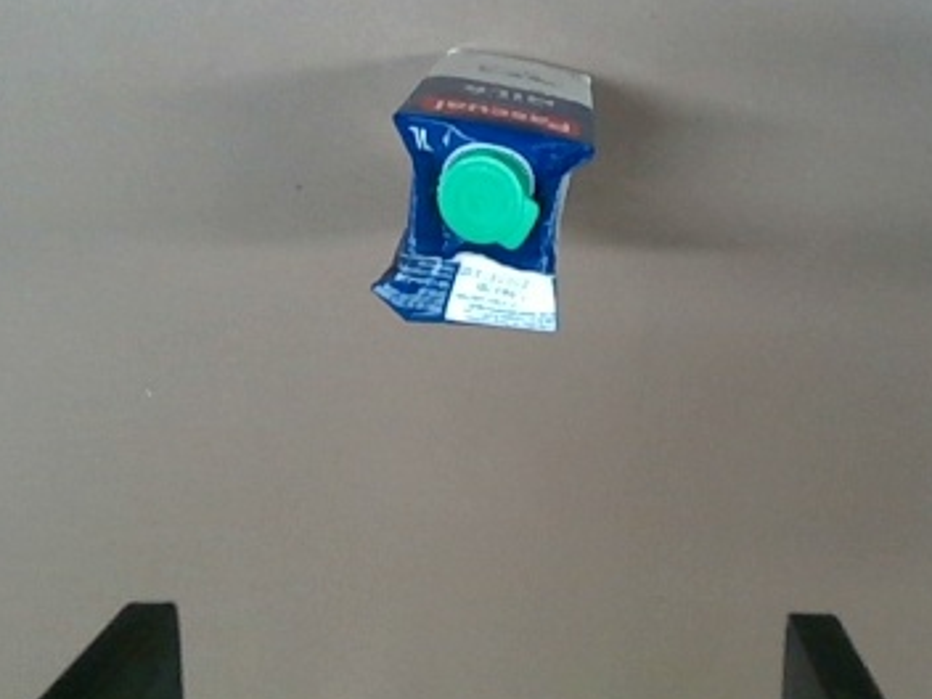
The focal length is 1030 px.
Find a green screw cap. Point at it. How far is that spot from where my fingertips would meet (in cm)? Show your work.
Where the fingertips would meet: pixel (484, 669), depth ≈ 16.4 cm
Green screw cap: pixel (483, 197), depth ≈ 35.0 cm
Ahead = object depth − fingertip depth = 35.0 − 16.4 = 18.6 cm
Right of the fingertips ≈ -1.2 cm
Down from the fingertips ≈ -9.1 cm
Straight-line distance = √(ahead² + right² + down²) = √(18.6² + (-1.2)² + (-9.1)²) = 20.7 cm
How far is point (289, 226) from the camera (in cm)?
56.1
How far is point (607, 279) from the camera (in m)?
0.569
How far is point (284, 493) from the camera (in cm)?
61.5
